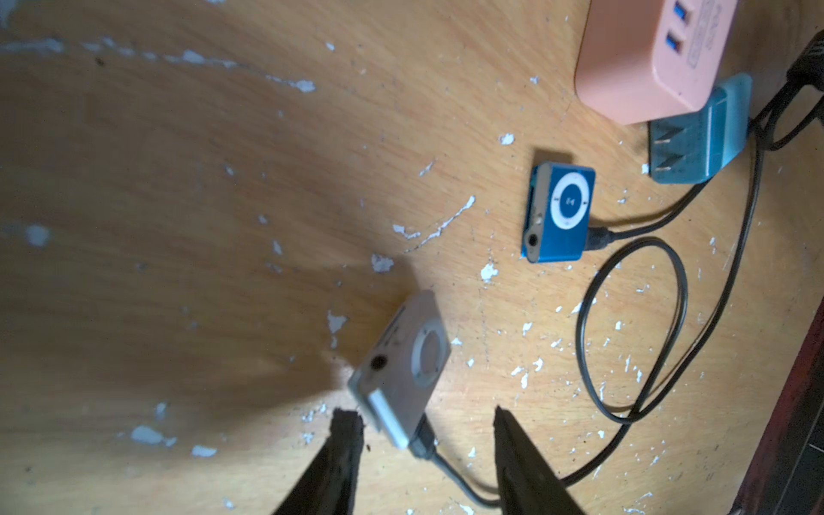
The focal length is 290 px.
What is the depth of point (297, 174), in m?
0.088
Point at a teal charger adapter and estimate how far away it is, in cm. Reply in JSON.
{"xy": [696, 142], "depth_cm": 14.4}
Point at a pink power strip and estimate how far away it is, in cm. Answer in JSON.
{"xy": [653, 43], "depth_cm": 10.3}
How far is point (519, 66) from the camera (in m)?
0.113
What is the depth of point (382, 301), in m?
0.110
